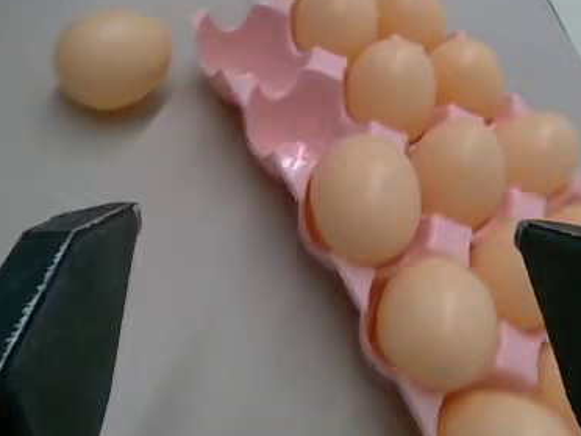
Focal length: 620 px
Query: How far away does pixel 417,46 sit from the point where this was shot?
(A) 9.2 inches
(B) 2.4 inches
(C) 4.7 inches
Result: A
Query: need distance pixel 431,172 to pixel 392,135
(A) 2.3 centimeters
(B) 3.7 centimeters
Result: A
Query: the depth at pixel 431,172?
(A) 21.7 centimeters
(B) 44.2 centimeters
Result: A
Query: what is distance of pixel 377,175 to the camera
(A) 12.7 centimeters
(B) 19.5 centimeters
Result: B
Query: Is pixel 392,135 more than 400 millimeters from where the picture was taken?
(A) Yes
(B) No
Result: B
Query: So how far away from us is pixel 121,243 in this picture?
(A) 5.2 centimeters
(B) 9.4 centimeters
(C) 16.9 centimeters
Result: B
